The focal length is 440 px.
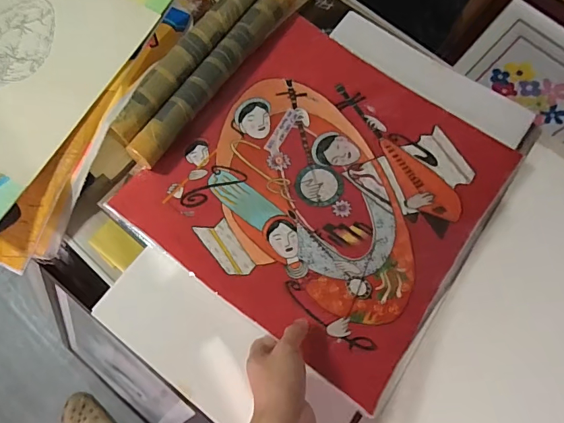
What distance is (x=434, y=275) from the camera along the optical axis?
0.590 meters

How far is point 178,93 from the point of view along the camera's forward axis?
1.911 feet

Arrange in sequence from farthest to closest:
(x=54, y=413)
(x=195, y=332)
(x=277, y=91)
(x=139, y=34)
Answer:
(x=54, y=413) > (x=277, y=91) > (x=139, y=34) > (x=195, y=332)

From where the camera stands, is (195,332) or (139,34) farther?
(139,34)

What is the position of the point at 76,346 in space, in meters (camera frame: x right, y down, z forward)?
(-0.541, 0.357, 1.108)

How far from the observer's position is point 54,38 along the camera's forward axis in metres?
0.561

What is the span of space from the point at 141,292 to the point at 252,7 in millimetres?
445

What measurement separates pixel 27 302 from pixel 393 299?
1088 millimetres

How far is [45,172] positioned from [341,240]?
0.388 metres

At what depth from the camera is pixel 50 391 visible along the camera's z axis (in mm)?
1179

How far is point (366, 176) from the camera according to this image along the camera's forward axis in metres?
0.626

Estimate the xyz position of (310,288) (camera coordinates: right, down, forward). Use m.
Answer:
(0.032, 0.092, 0.542)

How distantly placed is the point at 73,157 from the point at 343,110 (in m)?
0.387

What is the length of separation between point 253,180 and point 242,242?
0.092 meters

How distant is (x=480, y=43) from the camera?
121.1cm

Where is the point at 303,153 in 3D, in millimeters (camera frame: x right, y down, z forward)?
(28, -83, 627)

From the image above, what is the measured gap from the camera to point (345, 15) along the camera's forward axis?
70.7 centimetres

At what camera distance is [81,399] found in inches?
44.07

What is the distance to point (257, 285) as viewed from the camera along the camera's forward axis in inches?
20.84

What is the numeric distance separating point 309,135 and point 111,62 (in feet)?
0.971

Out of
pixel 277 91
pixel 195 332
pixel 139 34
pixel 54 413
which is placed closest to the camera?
pixel 195 332

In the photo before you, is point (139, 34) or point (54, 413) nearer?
point (139, 34)

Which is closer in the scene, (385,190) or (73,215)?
(73,215)
